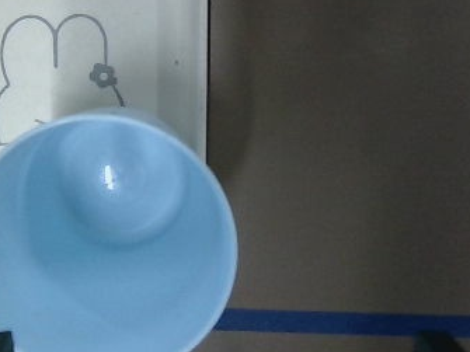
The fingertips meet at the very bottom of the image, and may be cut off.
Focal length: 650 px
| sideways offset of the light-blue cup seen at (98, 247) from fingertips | 0.039 m left. |
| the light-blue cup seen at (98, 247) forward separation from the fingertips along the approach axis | 0.086 m. |
